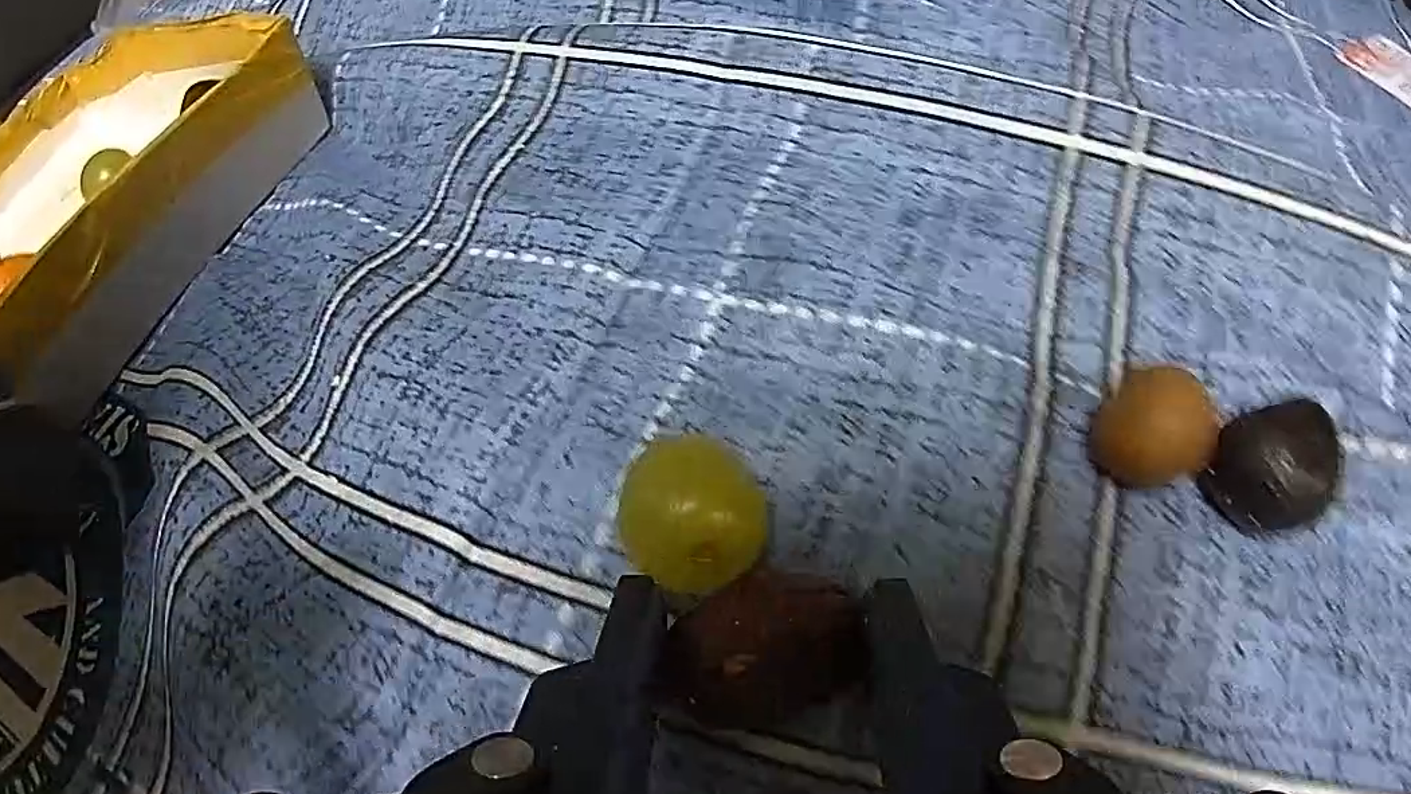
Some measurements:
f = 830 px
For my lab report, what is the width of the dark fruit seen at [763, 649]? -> around 1 in
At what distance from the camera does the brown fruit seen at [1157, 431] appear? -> around 5 in
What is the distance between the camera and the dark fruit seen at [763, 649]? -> around 4 in
